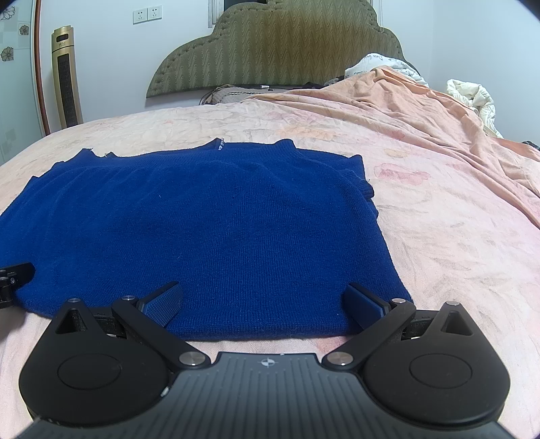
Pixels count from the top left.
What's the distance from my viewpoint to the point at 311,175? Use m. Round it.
0.22m
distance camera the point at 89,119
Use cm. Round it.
115cm
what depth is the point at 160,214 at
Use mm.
178mm
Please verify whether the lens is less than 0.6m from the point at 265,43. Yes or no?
no
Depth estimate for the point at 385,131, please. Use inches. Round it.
16in
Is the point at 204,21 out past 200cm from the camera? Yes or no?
no
